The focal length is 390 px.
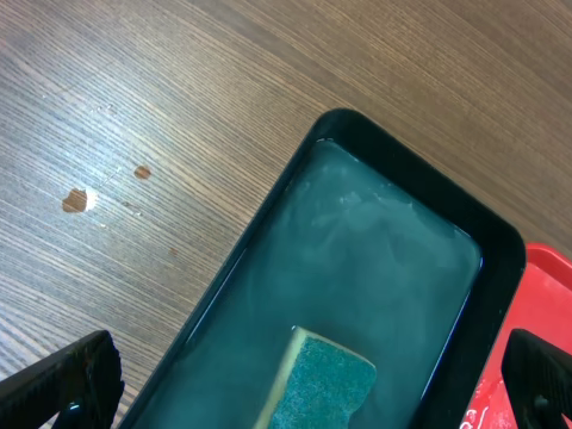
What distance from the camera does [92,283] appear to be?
0.810ft

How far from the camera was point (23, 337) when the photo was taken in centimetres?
23.5

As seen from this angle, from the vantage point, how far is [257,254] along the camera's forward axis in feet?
0.881

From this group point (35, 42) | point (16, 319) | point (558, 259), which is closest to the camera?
point (16, 319)

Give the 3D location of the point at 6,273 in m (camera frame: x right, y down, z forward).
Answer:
(-0.165, 0.035, 0.239)

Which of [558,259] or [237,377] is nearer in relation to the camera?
[237,377]

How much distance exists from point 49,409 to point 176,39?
0.267 meters

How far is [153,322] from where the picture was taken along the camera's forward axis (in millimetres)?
251

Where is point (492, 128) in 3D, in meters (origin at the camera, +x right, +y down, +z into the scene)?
(0.185, -0.077, 0.332)

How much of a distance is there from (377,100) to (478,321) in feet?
0.615

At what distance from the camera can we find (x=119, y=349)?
0.801 ft

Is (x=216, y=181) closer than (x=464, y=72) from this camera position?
Yes

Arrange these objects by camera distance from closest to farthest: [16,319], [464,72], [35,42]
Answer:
[16,319] → [35,42] → [464,72]

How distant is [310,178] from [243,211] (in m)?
0.055

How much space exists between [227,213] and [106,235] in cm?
7.7

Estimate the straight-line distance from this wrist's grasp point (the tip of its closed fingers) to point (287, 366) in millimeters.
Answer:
162

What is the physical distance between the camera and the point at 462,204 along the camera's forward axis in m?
0.279

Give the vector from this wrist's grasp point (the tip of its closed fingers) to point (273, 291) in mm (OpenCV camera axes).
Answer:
(-14, 19, 172)

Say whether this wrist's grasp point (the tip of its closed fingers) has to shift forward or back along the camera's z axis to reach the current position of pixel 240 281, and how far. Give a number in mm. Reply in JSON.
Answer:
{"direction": "forward", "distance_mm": 168}

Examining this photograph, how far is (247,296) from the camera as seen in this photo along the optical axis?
263 millimetres

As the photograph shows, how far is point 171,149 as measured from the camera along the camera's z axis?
0.270 m

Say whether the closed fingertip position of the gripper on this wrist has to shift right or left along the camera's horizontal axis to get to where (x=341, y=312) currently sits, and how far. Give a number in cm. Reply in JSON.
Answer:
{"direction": "right", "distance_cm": 3.4}

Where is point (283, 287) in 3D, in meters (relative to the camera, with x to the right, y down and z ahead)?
(-0.002, 0.051, 0.269)

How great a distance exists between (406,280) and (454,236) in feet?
0.186

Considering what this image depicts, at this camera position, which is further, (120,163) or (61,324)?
(120,163)

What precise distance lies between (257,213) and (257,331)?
79mm

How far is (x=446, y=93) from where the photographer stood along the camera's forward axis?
1.074ft
